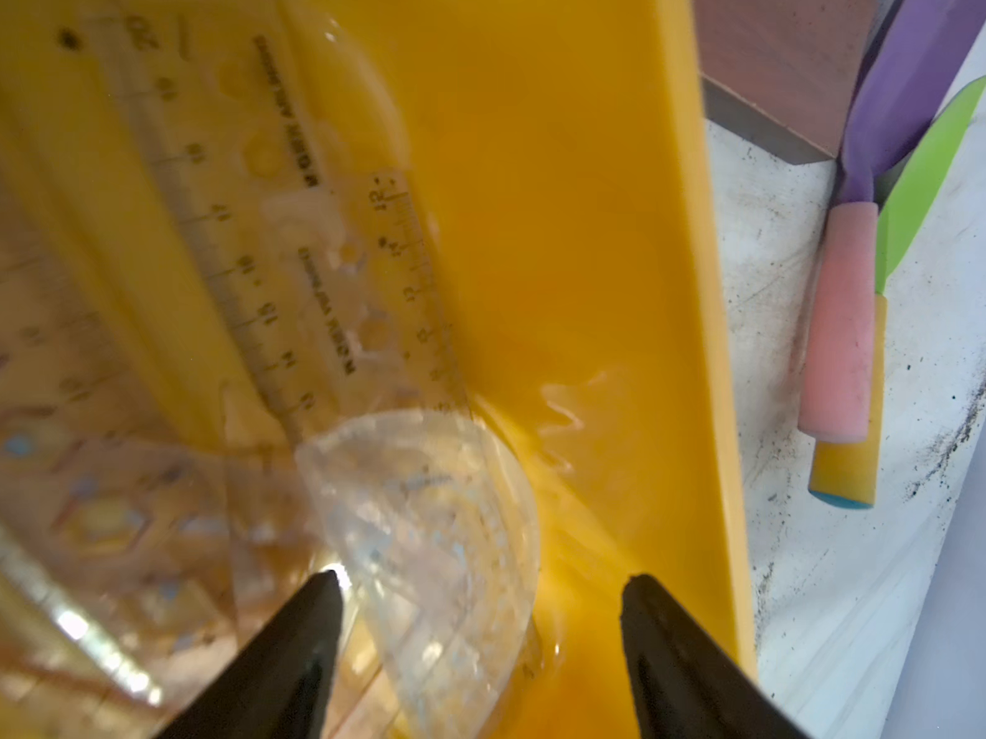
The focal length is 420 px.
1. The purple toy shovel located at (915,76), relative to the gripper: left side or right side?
right
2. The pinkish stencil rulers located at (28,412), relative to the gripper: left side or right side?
left
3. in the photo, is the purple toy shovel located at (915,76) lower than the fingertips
no
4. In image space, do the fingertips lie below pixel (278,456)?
yes
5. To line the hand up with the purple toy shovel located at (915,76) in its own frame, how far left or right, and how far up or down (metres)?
0.195 m to the right, 0.110 m up
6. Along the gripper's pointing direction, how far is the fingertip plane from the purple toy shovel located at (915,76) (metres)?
0.162 m
